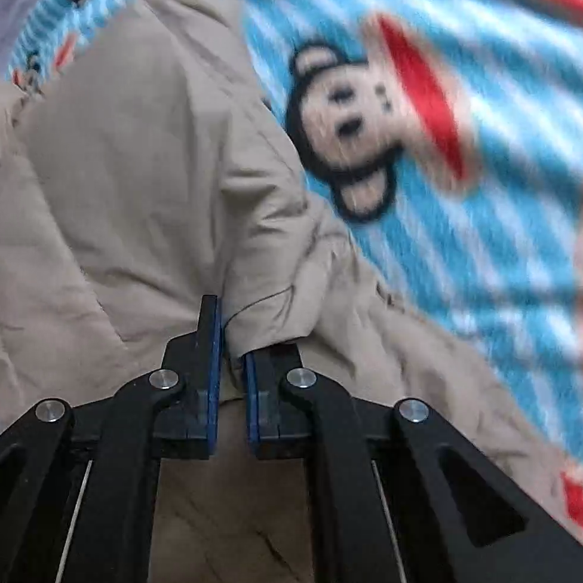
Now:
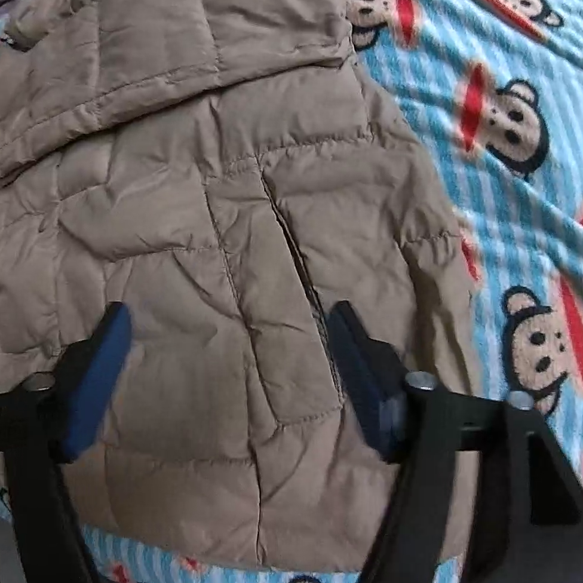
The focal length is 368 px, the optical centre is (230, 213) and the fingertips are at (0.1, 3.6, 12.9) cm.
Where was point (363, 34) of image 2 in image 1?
[363, 185]
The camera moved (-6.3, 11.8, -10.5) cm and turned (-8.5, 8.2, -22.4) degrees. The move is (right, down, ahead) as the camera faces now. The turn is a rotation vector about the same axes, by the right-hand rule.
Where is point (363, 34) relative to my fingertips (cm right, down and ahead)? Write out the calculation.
Match in image 1: (363, 185)
Lens distortion: too large to triangulate
Depth: about 23.4 cm
Right of the camera: about 9.8 cm
Down from the camera: about -13.1 cm
Offset = (right, down, depth) - fingertips = (9.8, -13.1, 23.4) - (0.1, 3.6, 12.9) = (9.7, -16.7, 10.5) cm
Between the fingers? no
